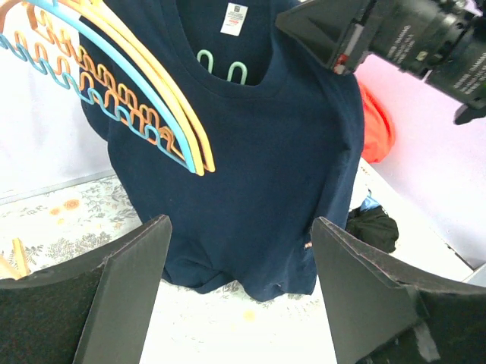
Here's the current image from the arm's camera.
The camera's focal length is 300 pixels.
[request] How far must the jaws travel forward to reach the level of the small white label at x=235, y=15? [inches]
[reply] 10.8 in.
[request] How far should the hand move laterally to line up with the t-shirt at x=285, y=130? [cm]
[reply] Right by 5.2 cm.
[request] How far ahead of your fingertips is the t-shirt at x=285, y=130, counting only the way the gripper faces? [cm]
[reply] 19.4 cm.
